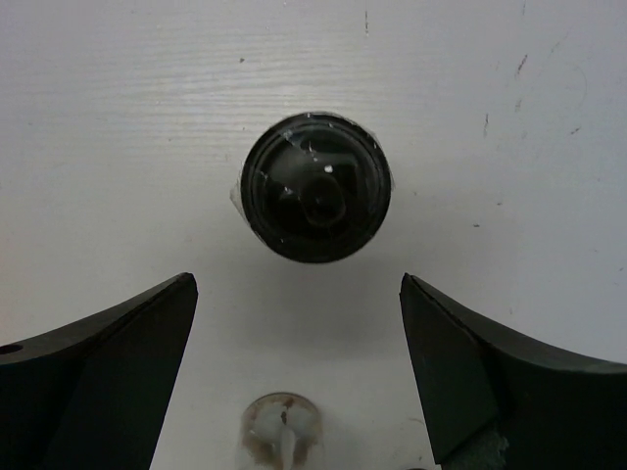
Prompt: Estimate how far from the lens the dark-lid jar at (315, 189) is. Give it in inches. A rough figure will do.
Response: 5

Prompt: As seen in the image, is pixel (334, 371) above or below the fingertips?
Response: below

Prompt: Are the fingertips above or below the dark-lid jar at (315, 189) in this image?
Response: below

